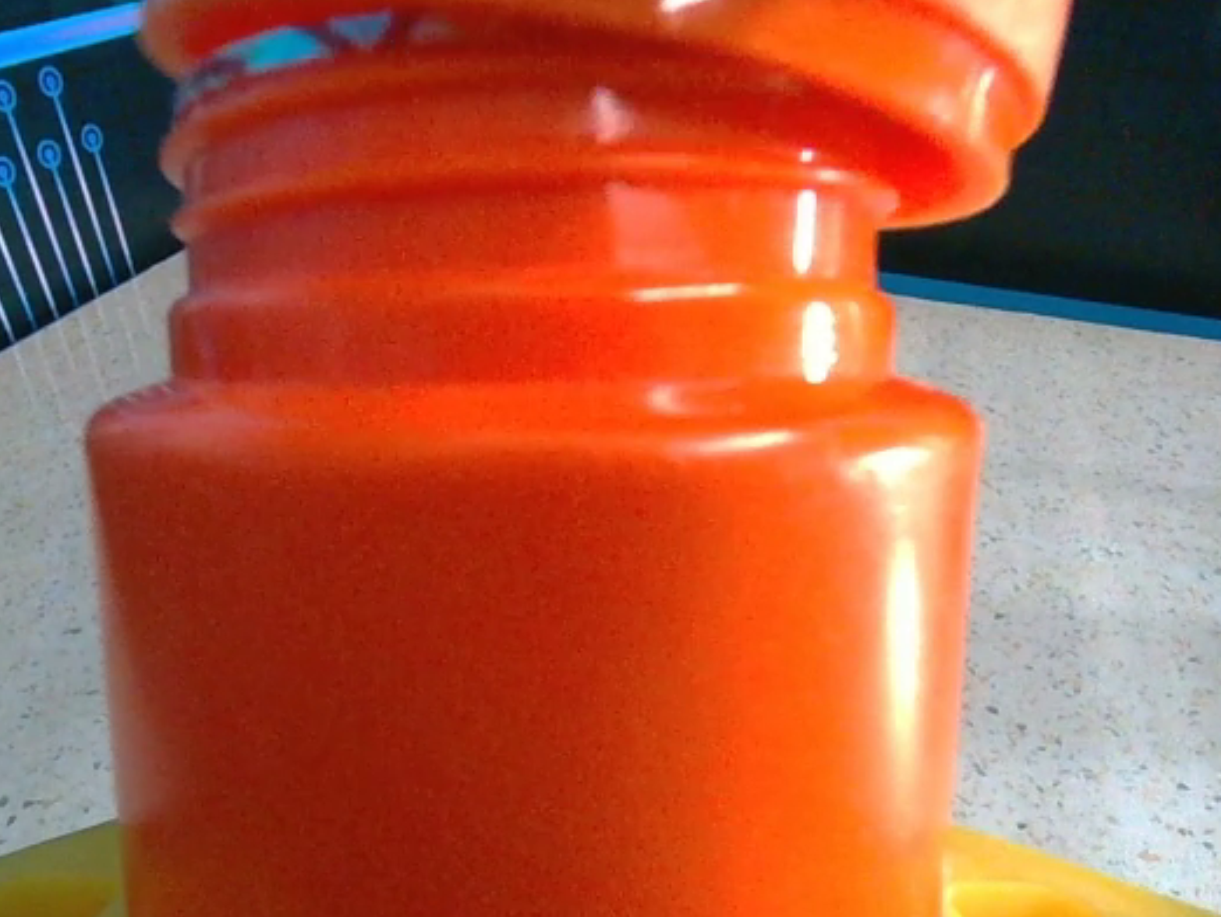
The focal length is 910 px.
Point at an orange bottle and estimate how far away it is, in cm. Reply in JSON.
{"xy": [534, 513], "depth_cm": 4.3}
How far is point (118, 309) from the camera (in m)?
0.590
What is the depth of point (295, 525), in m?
0.045
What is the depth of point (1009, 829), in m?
0.275
